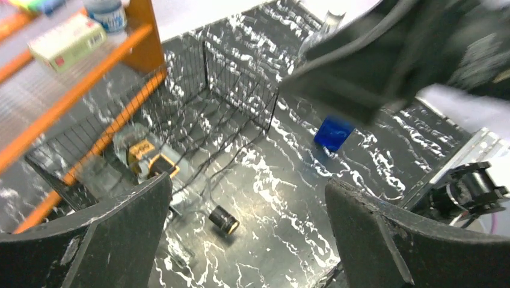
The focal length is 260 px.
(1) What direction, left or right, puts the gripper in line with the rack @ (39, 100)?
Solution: left
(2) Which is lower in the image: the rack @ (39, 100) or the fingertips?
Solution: the fingertips
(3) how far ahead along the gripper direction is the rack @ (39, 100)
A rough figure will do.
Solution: 24 cm
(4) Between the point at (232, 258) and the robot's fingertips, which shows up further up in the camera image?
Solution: the robot's fingertips
